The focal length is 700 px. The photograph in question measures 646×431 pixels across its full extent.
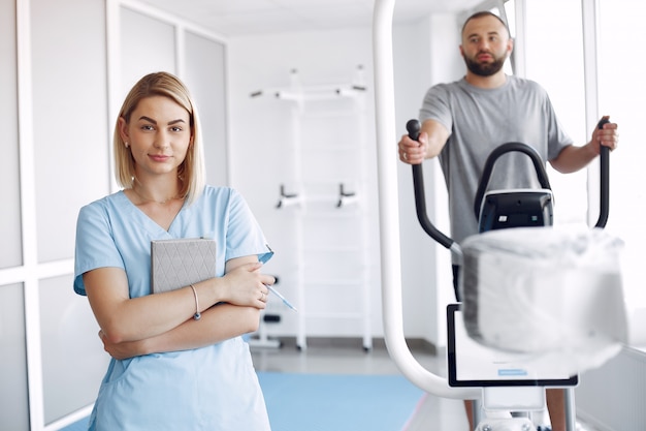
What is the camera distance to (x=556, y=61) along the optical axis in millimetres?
3227

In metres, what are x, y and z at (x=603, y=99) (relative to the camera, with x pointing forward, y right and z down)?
(3.05, 1.23, -0.51)

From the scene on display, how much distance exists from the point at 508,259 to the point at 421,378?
39 centimetres

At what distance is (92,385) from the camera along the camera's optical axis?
13.0 ft

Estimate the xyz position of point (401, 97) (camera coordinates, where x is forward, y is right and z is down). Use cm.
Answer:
(540, 61, -91)

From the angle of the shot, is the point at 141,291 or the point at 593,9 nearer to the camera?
the point at 141,291

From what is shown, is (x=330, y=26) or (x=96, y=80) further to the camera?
(x=330, y=26)

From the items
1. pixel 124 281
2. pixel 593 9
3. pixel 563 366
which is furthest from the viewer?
pixel 593 9

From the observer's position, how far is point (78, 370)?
382cm

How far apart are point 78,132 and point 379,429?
228cm

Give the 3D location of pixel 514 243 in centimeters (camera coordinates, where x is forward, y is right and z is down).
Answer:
(73, 20, 3)

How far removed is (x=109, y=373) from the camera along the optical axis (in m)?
1.43

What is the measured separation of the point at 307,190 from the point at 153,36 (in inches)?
65.9

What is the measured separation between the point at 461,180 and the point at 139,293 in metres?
0.90

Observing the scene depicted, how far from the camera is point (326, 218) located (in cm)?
557

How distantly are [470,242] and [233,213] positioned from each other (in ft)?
2.84

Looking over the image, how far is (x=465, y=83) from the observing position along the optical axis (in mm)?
1692

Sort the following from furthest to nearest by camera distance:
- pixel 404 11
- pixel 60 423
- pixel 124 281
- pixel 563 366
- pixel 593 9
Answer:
pixel 404 11 > pixel 60 423 > pixel 593 9 > pixel 124 281 > pixel 563 366

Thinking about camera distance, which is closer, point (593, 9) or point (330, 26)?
point (593, 9)

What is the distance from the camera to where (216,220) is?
1545mm

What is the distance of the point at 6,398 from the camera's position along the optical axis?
3.30 meters

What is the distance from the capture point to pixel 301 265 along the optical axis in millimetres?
5414

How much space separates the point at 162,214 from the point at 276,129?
422 centimetres
